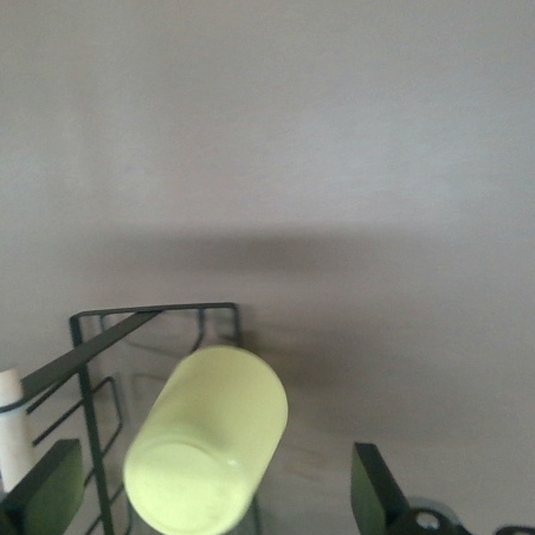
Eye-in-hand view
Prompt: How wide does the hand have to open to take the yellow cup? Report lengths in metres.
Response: 0.061

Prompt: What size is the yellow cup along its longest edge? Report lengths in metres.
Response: 0.104

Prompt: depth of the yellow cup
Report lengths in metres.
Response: 0.197

